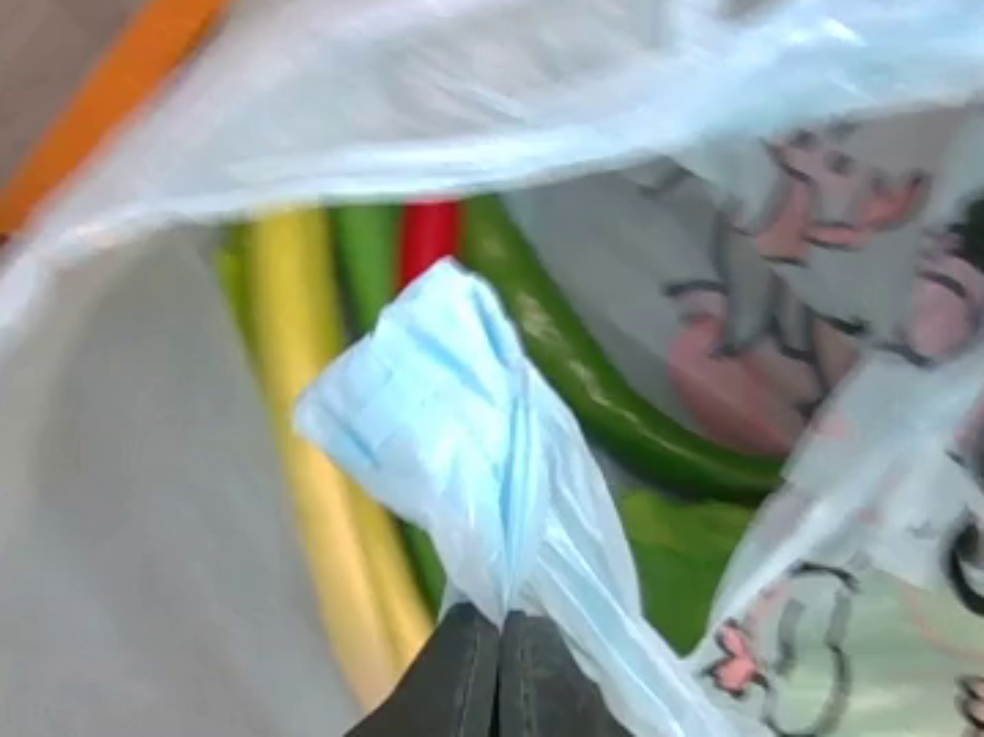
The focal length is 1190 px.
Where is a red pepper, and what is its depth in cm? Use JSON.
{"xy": [431, 236], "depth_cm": 34.1}
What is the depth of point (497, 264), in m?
0.359
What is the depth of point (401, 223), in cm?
33.9
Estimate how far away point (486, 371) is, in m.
0.144
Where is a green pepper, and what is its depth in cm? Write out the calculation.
Location: (648, 442)
Endpoints: (461, 242), (738, 500)
Apparent size = sqrt((738 - 461)^2 + (500 - 242)^2) = 379 px
True size ≈ 11.5 cm
Depth = focal length * true size / apparent size = 1190 * 11.5 / 379 = 36.1 cm
